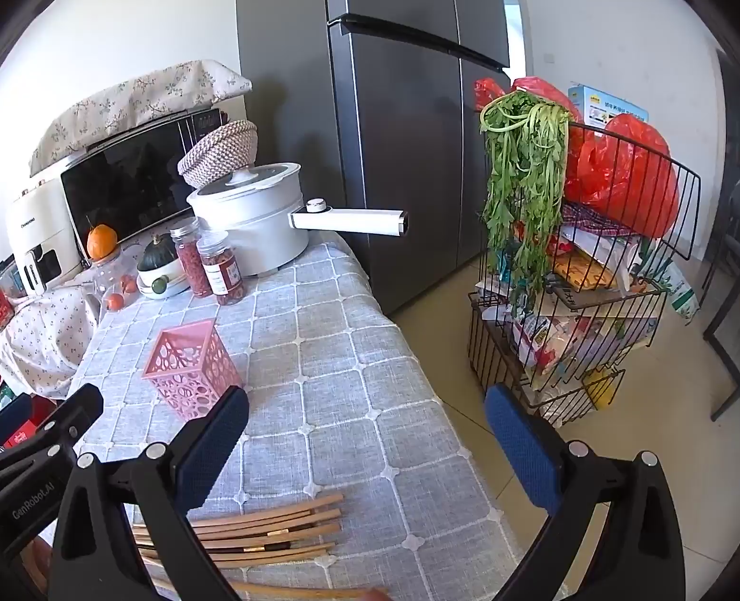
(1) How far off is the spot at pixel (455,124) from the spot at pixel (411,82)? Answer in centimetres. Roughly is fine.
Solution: approx. 22 cm
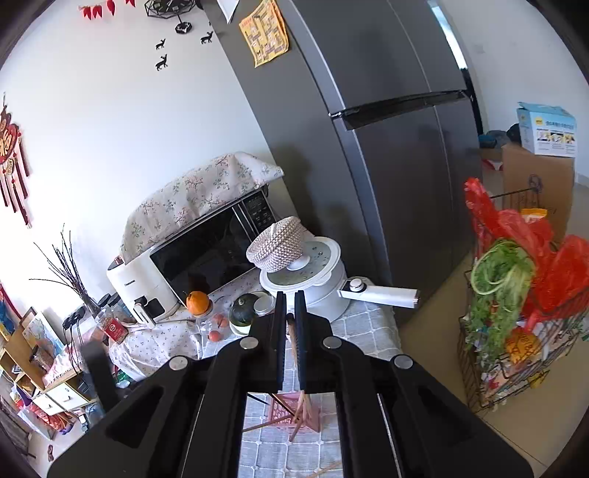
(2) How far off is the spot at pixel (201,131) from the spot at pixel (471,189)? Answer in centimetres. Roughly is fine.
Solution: approx. 103 cm
